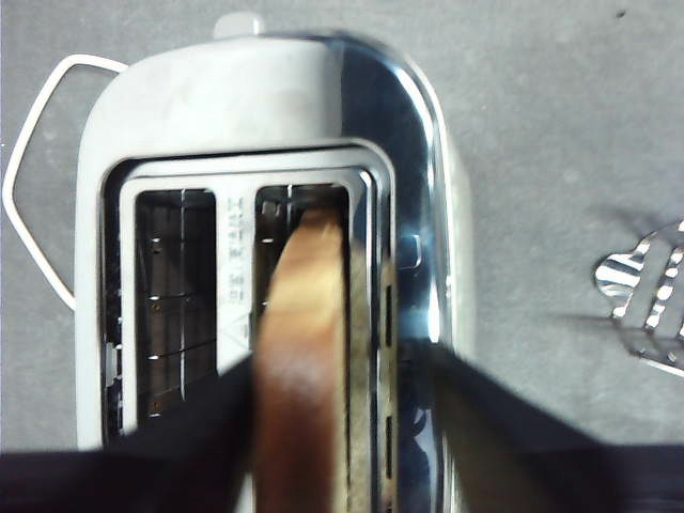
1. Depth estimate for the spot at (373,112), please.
Approx. 6.4 in
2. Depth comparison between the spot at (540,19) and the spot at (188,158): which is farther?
The spot at (540,19)
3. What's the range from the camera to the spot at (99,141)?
Approx. 7.8 in
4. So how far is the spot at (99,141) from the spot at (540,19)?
Approx. 10.8 in
